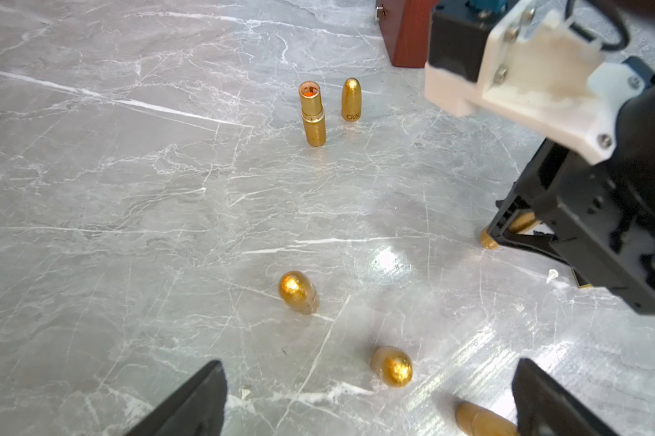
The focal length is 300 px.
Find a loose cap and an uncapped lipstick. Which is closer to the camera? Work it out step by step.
Loose cap: at (351, 100), depth ≈ 26.8 cm
Uncapped lipstick: at (313, 118), depth ≈ 24.3 cm
Depths: 24.3 < 26.8
Answer: uncapped lipstick
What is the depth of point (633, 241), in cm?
12.1
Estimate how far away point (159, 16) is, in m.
0.325
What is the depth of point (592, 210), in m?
0.123
